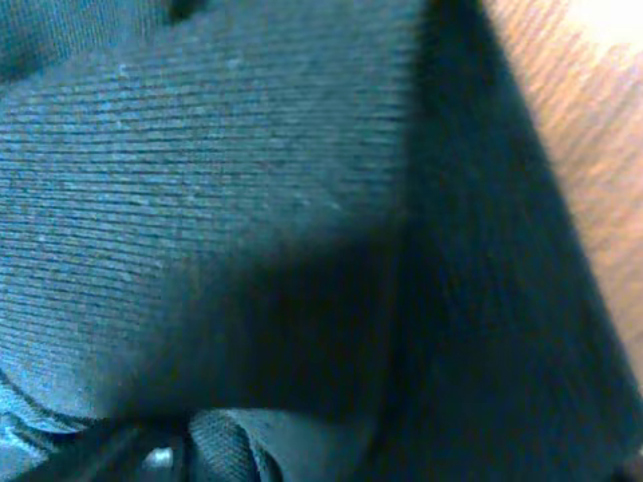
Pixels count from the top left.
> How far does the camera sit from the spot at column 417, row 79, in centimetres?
Approximately 7.8 centimetres.
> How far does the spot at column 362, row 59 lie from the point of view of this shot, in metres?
Approximately 0.079 metres.
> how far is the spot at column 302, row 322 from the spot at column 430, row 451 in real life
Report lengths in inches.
Looks like 1.4 inches.
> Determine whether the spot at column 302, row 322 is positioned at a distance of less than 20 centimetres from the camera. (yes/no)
yes
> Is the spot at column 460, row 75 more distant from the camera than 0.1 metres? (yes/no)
no
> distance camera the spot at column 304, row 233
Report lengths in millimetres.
81 millimetres, roughly.
